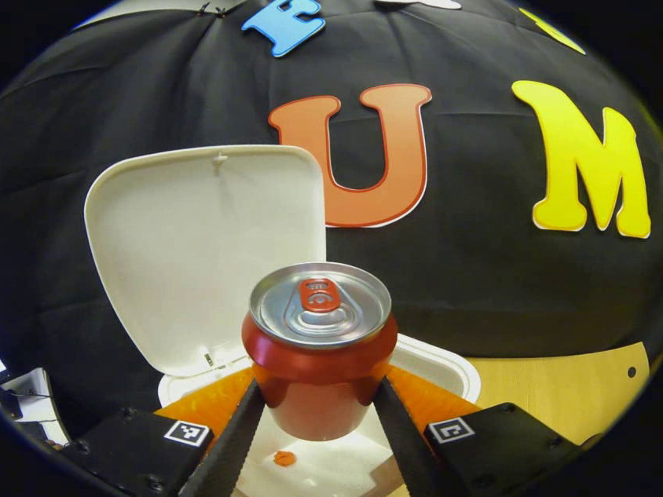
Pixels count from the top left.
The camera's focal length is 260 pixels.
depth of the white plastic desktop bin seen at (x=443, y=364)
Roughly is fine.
7 in
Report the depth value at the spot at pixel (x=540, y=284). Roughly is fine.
12 in
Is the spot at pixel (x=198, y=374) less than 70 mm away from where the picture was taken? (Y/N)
N
